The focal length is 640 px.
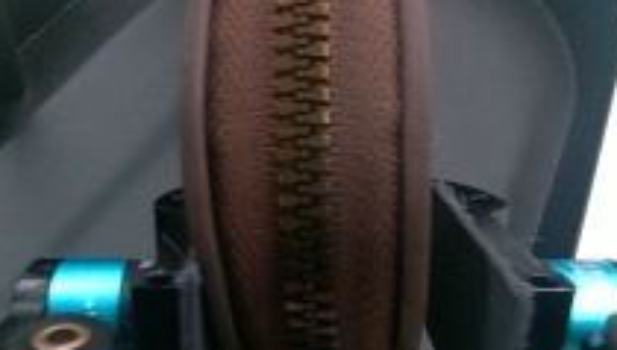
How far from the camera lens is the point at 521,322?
0.07m

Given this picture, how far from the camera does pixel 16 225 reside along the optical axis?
0.464 feet

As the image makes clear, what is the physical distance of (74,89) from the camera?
0.17m

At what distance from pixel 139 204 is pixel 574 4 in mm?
146

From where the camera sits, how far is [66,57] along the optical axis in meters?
0.18

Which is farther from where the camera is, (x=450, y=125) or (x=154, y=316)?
(x=450, y=125)

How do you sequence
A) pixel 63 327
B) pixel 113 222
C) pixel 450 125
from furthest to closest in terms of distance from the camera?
pixel 450 125
pixel 113 222
pixel 63 327

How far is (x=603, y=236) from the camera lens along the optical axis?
16.2cm

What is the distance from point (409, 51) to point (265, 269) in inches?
1.13

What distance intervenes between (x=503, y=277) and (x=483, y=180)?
0.10m

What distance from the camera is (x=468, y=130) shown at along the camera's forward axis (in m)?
0.18

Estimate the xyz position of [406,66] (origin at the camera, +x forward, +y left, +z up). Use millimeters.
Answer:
(71, -10, 12)

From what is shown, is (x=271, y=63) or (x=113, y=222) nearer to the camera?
(x=271, y=63)

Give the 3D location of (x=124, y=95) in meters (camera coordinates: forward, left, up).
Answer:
(0.172, 0.050, 0.021)

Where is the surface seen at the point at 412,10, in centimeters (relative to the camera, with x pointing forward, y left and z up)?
(7.1, -1.1, 1.8)

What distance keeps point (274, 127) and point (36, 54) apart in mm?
130

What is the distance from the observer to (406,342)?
0.08 meters

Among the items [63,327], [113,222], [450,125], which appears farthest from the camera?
[450,125]

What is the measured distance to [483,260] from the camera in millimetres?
81

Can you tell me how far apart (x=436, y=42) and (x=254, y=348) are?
0.474ft

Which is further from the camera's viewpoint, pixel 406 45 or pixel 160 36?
pixel 160 36

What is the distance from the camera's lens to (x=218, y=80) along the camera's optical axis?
0.232 feet
